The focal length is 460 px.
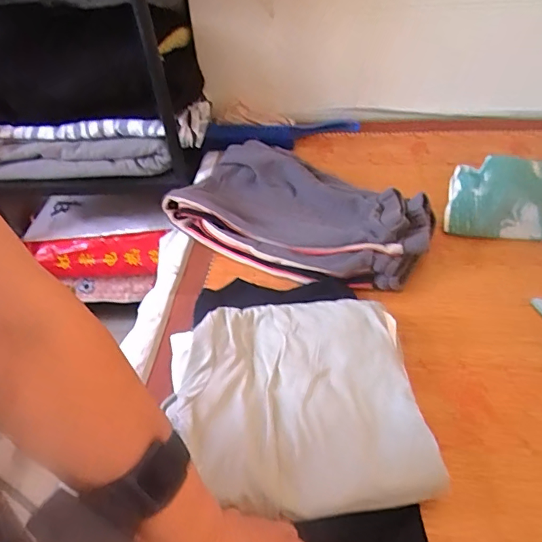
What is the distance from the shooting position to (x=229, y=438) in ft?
1.552

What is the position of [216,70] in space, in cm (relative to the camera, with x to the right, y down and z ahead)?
(-16.5, -60.9, 140.9)

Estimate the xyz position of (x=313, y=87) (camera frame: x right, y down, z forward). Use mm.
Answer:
(102, -444, 1119)

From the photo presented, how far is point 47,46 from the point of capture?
92.2 centimetres

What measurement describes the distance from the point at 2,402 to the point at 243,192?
2.148ft

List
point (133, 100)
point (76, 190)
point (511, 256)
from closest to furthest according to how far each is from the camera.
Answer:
1. point (511, 256)
2. point (133, 100)
3. point (76, 190)

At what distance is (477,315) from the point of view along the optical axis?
62.9 cm

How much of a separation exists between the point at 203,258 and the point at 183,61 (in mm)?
527

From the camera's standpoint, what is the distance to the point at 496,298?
2.125 ft

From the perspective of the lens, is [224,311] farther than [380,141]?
No

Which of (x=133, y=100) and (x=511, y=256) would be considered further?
(x=133, y=100)

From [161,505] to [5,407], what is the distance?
0.113 m

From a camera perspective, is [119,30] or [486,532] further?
[119,30]

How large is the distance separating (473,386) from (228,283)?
14.37 inches

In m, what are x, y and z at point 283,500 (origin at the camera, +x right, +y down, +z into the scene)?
(0.012, 0.219, 0.441)

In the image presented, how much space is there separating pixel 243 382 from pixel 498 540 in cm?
29.7

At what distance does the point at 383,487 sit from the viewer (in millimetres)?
445

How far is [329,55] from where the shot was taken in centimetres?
98.6

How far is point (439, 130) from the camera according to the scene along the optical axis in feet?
3.101

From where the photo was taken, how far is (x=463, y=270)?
696mm

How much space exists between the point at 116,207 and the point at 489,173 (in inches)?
30.74

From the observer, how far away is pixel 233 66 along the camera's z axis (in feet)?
4.363

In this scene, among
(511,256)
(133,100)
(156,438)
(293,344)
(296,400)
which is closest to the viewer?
(156,438)
